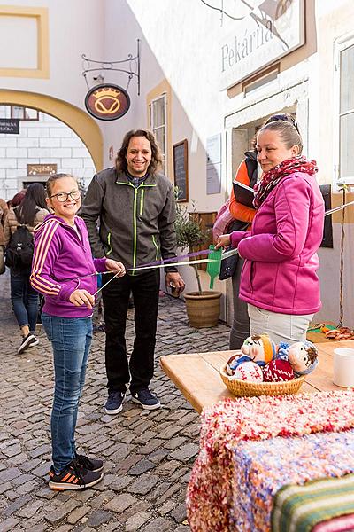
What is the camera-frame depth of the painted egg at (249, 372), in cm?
176.2
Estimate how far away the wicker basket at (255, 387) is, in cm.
172.9
